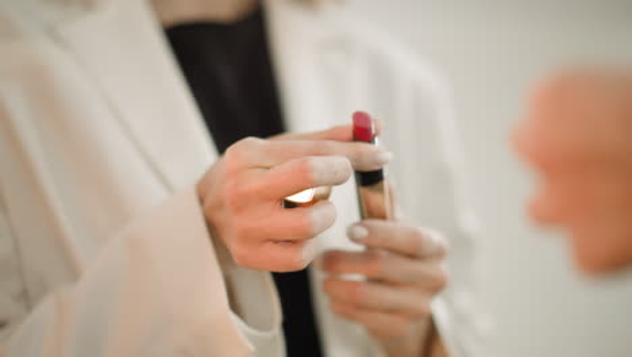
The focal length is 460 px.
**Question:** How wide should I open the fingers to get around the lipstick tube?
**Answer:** 0.7 inches

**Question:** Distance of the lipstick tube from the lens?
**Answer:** 10.0 inches

